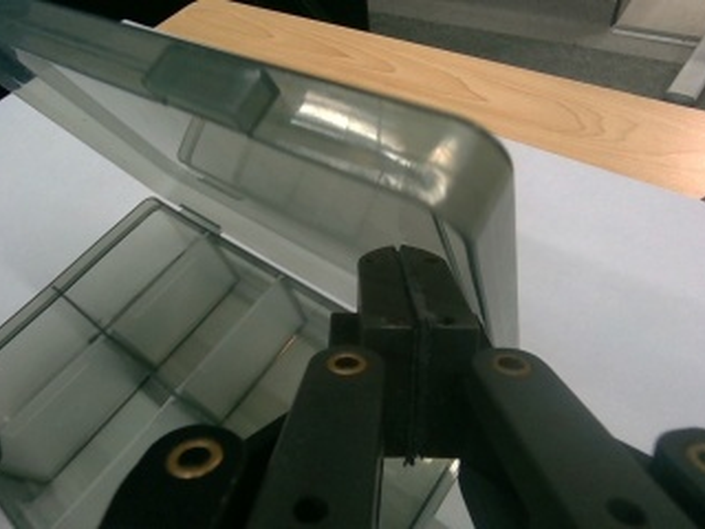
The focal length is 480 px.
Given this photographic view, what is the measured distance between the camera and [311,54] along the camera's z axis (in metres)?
0.42

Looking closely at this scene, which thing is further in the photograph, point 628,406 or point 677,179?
point 677,179

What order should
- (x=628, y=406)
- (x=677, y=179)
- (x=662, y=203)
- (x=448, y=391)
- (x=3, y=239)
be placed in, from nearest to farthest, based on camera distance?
(x=448, y=391) → (x=628, y=406) → (x=662, y=203) → (x=677, y=179) → (x=3, y=239)

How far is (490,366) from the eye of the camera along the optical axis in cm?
7.2

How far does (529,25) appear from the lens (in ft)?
4.66

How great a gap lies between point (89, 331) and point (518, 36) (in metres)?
1.49

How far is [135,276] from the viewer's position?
254mm

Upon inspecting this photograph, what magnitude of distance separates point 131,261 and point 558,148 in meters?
0.26

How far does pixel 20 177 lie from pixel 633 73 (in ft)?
4.49

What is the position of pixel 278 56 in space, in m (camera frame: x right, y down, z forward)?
(-0.067, -0.189, 0.434)

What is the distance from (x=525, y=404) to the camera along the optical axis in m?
0.06

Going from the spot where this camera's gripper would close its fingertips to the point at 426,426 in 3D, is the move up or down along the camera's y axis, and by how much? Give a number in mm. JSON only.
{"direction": "down", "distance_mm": 19}

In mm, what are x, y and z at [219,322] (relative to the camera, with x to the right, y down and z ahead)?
(-68, 30, 245)

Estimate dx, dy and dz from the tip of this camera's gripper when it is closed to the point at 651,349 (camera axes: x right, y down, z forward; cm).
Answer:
(11.8, 2.8, 9.0)

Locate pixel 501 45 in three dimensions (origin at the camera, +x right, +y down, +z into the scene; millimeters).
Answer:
(434, -640, 1389)

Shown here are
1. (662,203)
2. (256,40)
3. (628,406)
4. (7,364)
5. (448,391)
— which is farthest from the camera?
(256,40)

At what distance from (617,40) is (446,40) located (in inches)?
18.66

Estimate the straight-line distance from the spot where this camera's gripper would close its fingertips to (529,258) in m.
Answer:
0.15

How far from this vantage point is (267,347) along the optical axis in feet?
0.71

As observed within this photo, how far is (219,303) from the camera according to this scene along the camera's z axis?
0.25 m

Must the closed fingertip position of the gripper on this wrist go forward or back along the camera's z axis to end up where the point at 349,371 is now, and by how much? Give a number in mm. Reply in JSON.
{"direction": "back", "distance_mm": 41}

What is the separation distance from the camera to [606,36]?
1332mm

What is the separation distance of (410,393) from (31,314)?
0.689ft

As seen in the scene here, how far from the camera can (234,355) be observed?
19.7 cm

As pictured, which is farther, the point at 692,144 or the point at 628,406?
the point at 692,144

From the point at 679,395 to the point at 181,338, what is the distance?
0.22 metres
